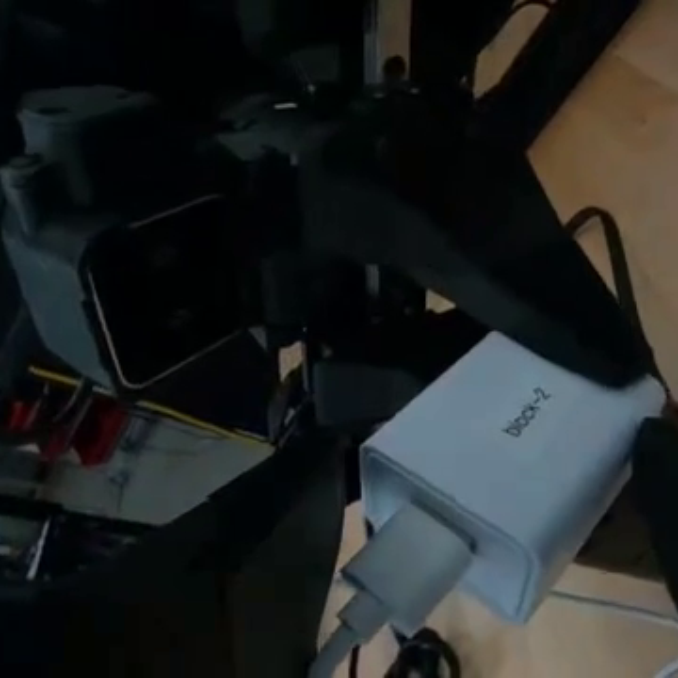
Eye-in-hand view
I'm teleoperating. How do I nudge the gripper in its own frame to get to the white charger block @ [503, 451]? Right: 3mm, up: 2mm, back: 4mm
